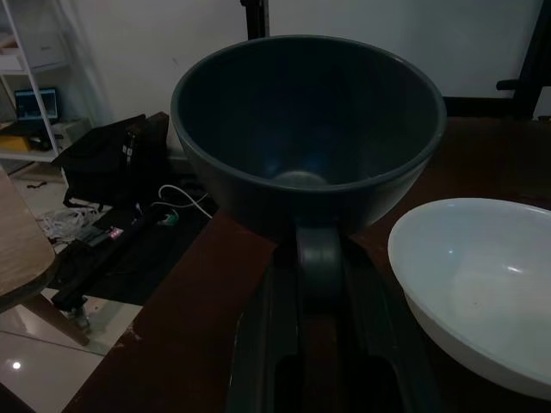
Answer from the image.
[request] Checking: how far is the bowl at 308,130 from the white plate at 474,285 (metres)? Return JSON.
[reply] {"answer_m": 0.167}
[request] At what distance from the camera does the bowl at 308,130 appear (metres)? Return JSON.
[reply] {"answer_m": 0.168}
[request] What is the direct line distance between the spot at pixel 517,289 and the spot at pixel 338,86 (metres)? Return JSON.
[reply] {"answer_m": 0.190}
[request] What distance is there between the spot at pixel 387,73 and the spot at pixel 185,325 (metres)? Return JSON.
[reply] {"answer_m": 0.194}
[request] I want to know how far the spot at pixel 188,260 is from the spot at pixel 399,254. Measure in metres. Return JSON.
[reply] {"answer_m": 0.165}
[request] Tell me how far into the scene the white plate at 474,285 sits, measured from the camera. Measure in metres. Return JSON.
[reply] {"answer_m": 0.239}
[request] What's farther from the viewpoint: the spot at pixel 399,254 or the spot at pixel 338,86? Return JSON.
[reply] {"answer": "spot at pixel 399,254"}
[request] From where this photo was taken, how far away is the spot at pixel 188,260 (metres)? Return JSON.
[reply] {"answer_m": 0.291}
